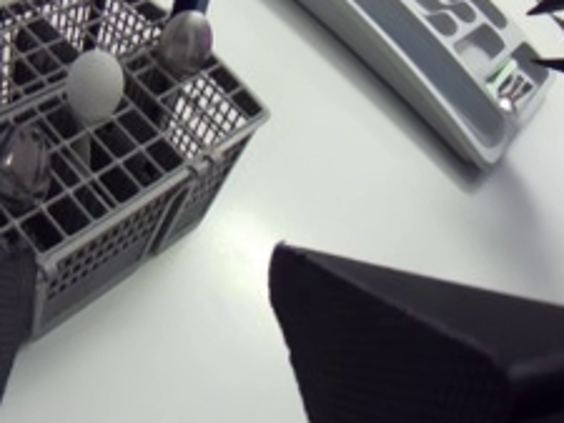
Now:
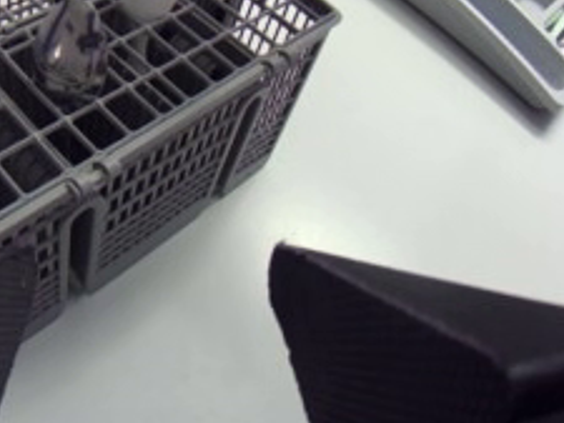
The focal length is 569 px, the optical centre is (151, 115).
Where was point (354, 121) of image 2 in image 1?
[287, 177]
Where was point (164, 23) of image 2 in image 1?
[105, 125]
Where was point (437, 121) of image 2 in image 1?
[367, 177]
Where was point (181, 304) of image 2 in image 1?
[118, 348]
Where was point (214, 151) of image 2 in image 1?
[148, 228]
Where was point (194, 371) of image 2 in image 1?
[126, 407]
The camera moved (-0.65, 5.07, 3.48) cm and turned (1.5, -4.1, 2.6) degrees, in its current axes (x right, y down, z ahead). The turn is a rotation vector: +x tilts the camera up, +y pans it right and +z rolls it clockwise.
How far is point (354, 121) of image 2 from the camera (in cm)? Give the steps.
Match in image 1: (287, 177)
Lens distortion: too large to triangulate
Depth by eye ≈ 39.1 cm
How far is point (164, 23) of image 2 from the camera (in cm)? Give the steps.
Match in image 1: (105, 125)
Lens distortion: small
With the camera's turn undone = (105, 125) rotated by (-1.5, 4.1, -2.6) degrees = (147, 141)
Parallax in y = 141 − 23 = 118 px
Pixels from centre = 141 − 115 = 26 px
Depth = (focal length × move down − pixels from centre × move ahead) ÷ parallax = (569 × 5.07 − 26 × 3.48) ÷ 118 = (2884.83 − 90.48) ÷ 118 = 2794.35 ÷ 118 = 23.7 cm
